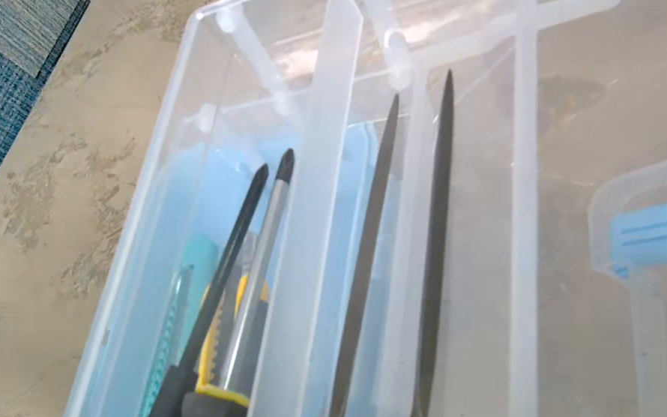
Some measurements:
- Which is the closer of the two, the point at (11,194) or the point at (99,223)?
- the point at (99,223)
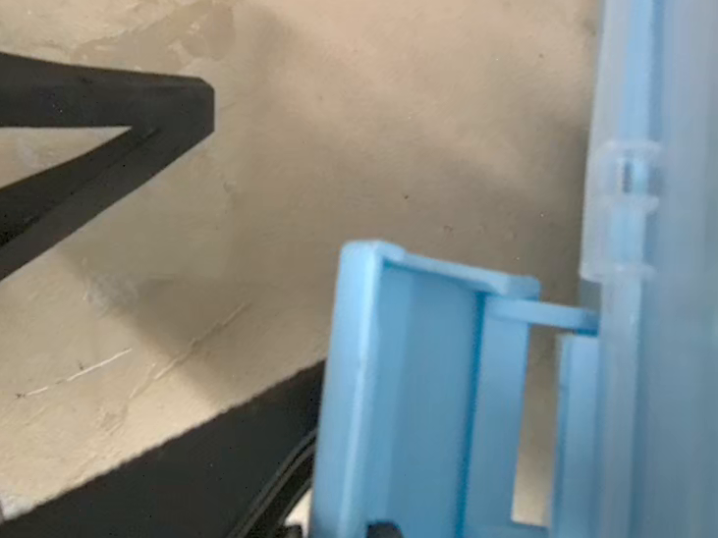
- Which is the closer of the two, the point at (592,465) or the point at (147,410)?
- the point at (592,465)
